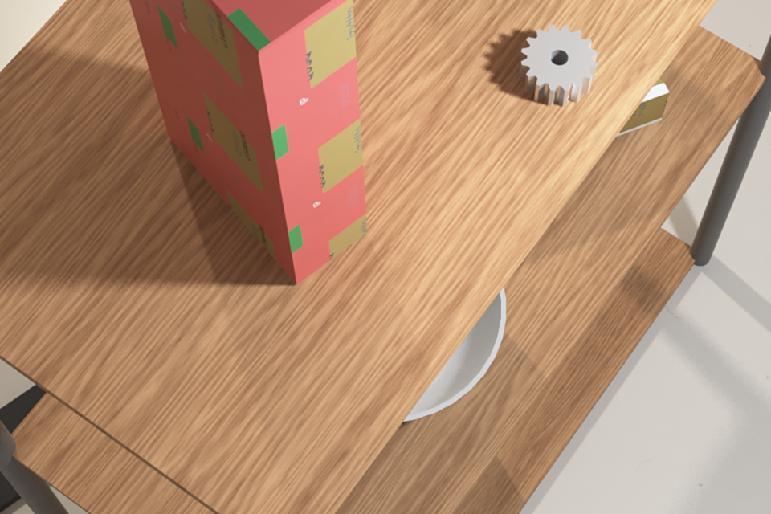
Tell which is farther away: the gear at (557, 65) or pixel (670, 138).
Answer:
pixel (670, 138)
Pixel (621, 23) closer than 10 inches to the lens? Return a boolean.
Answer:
false
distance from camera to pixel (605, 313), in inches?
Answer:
about 53.2 inches
